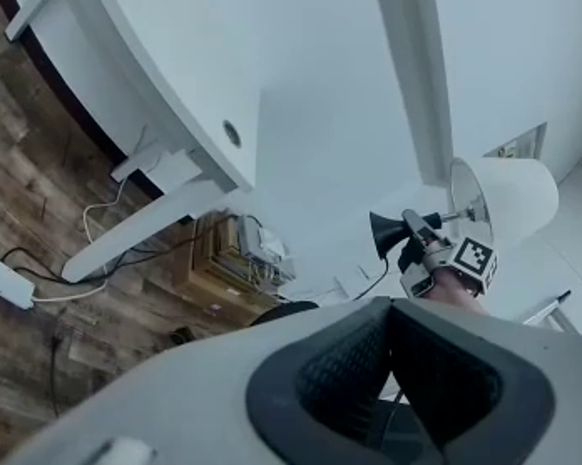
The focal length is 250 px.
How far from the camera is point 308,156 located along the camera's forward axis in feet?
3.75

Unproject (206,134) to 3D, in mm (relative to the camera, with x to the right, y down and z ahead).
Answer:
(-153, -161, 436)

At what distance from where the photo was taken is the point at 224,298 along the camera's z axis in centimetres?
131.1

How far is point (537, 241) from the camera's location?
54.35 inches

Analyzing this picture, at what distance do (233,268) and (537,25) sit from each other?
1807 mm

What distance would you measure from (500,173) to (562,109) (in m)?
1.51

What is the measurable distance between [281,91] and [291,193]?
52.5cm

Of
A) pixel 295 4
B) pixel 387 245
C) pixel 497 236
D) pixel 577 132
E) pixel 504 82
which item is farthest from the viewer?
pixel 577 132

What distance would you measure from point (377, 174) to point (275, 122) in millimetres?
606

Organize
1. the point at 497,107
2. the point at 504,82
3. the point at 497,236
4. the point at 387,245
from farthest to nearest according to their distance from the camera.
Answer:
the point at 497,107, the point at 504,82, the point at 387,245, the point at 497,236

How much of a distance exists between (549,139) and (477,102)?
89.4 cm

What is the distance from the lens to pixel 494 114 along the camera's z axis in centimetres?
86.0

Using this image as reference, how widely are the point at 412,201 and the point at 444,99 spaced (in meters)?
0.76

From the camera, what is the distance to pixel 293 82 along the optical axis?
873mm

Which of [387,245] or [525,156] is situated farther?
[525,156]

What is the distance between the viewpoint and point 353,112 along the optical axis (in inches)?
38.53

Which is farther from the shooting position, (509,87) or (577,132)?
(577,132)

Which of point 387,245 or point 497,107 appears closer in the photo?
point 387,245

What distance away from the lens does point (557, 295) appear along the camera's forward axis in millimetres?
1169

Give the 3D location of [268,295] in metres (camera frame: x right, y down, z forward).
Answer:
(-0.128, 0.339, 1.453)

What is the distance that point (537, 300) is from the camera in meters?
1.25

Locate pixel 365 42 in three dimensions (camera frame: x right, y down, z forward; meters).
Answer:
(0.232, -0.703, 0.749)

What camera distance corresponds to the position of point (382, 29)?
703 mm
